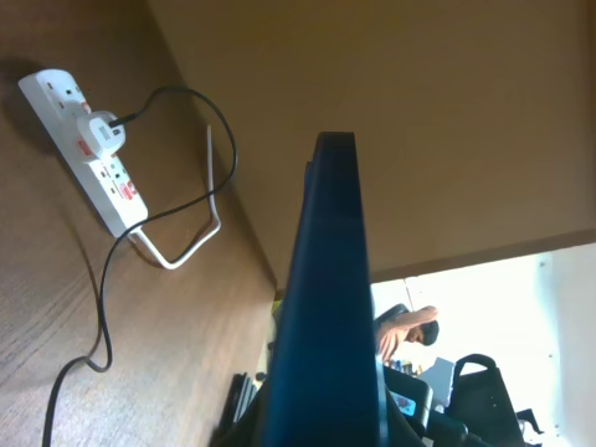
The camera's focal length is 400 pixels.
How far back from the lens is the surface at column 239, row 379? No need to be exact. 75 centimeters
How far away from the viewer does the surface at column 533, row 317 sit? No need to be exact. 290 centimeters
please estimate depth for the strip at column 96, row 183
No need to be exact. 51 centimeters
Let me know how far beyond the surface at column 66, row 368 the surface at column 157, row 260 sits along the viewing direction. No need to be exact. 19 centimeters
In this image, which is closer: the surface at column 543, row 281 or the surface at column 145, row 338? the surface at column 145, row 338
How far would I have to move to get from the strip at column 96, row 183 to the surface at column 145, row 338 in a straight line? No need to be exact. 21 centimeters
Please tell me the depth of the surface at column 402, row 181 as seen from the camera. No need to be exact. 88 centimeters
